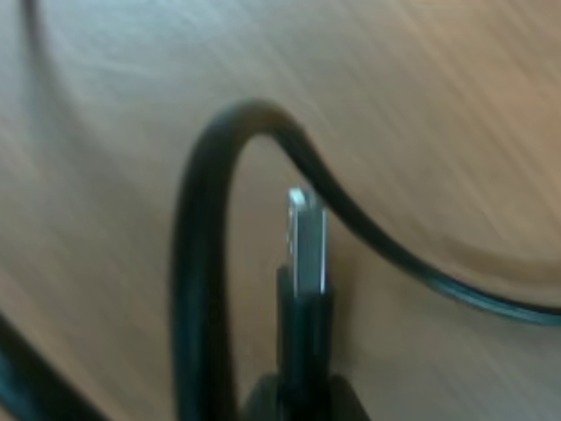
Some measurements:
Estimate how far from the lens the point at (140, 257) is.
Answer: 10.9cm.
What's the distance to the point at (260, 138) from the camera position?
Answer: 10.7cm.
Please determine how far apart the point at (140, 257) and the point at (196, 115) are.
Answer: 2.8cm.
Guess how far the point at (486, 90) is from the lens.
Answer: 10.6cm.
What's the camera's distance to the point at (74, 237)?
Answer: 10.9cm.
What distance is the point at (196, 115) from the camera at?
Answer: 10.7cm.
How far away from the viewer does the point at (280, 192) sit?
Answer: 10.8cm.
